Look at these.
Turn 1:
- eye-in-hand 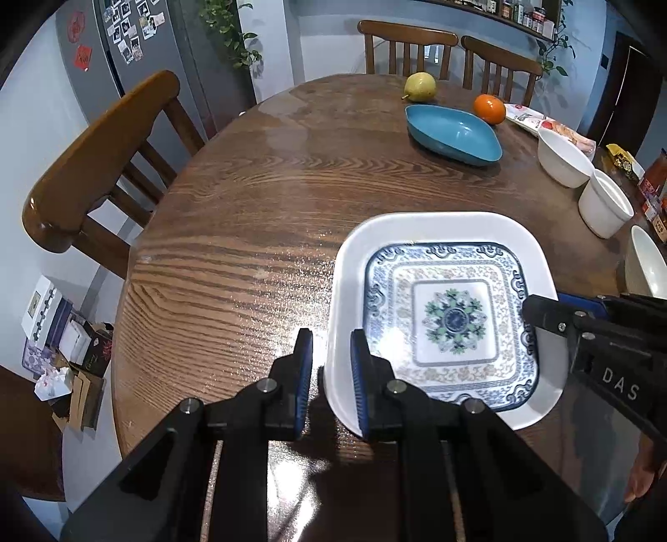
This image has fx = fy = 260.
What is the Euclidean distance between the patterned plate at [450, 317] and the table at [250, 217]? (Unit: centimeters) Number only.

18.6

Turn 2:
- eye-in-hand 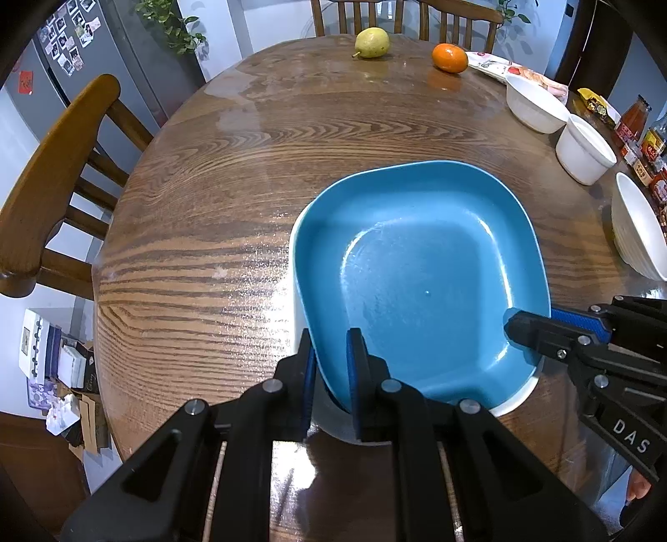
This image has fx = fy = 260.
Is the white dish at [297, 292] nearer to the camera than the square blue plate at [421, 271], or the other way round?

white dish

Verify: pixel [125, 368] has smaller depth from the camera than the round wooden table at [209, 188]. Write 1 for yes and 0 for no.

1

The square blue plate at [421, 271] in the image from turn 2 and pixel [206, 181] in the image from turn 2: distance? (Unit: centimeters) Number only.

19.9

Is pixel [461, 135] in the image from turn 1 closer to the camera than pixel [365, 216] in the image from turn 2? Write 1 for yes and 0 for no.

0

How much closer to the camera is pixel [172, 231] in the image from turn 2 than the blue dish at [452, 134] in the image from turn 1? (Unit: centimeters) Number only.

10.4

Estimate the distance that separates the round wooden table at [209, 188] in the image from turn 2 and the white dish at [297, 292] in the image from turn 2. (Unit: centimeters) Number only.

15.7

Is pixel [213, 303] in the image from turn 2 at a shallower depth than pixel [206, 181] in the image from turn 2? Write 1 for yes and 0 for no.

1

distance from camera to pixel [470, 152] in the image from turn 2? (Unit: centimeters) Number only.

20.6

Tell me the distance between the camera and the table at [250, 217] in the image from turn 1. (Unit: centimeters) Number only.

22.3

